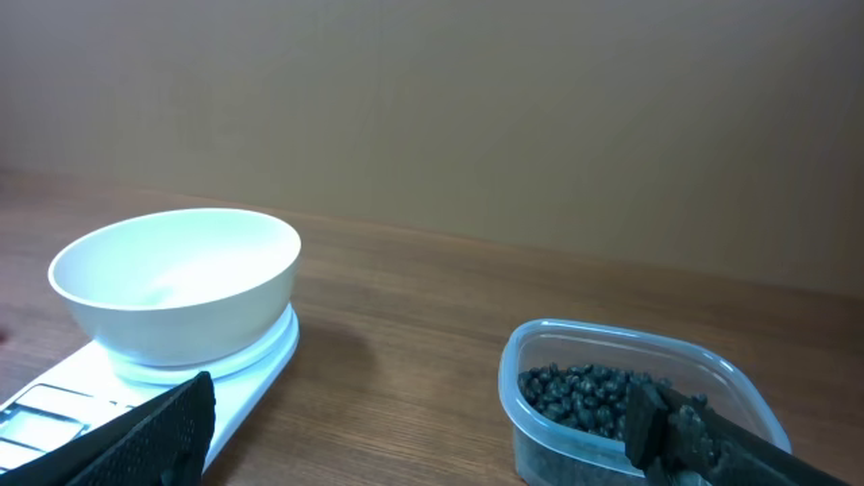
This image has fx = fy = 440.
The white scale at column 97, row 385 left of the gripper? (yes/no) Yes
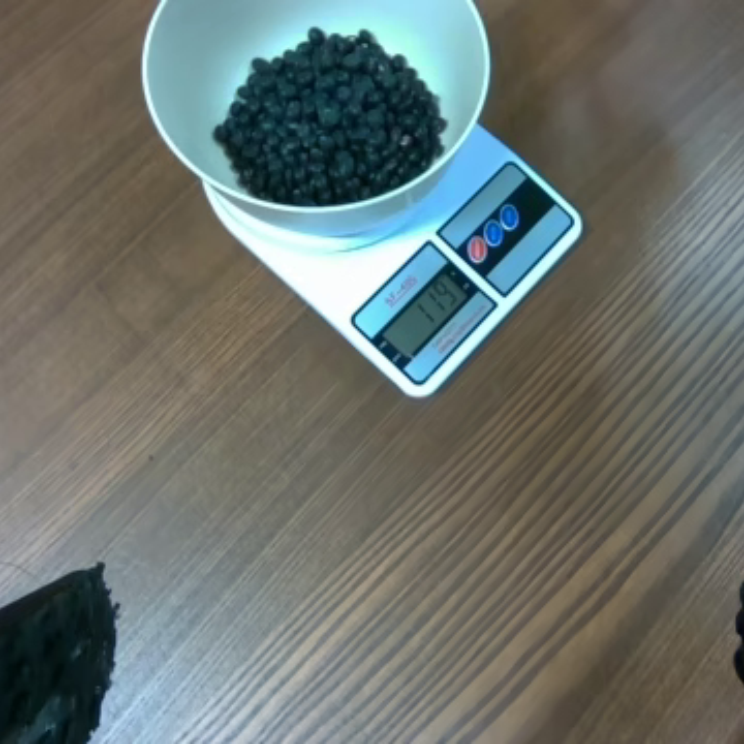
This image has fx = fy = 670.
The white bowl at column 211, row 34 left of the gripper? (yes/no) Yes
